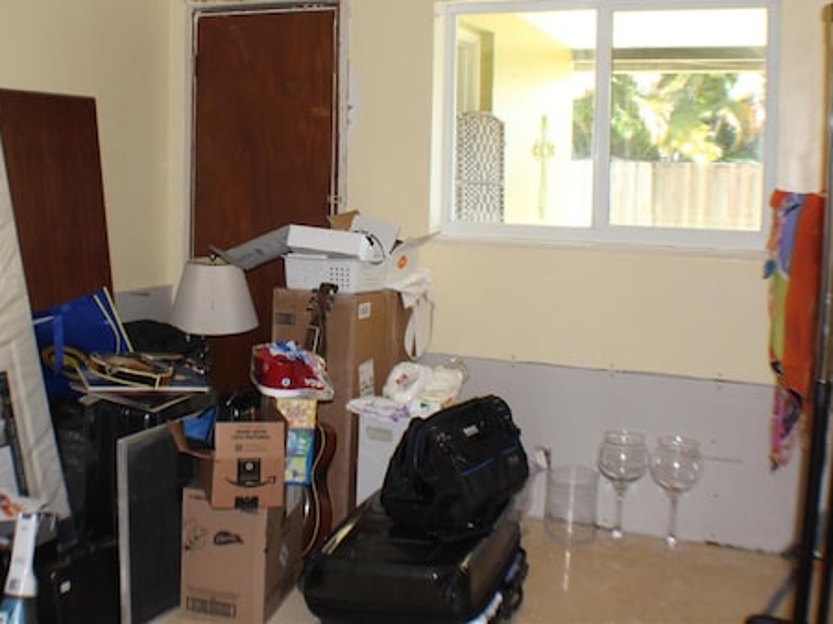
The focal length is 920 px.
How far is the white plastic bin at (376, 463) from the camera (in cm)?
338.9
